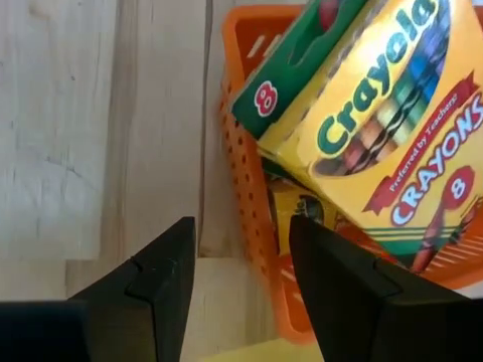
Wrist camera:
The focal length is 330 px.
What is the two-direction offset between the gripper axis and the Crayola crayon box @ (392, 141)?
A. left by 1.7 inches, up by 1.3 inches
B. left by 1.7 inches, down by 1.3 inches
C. right by 1.7 inches, up by 1.3 inches
D. right by 1.7 inches, down by 1.3 inches
C
What's the range from the camera to the Crayola crayon box @ (392, 141)?
A. 3.9 inches
B. 6.9 inches
C. 2.2 inches
D. 12.2 inches
A
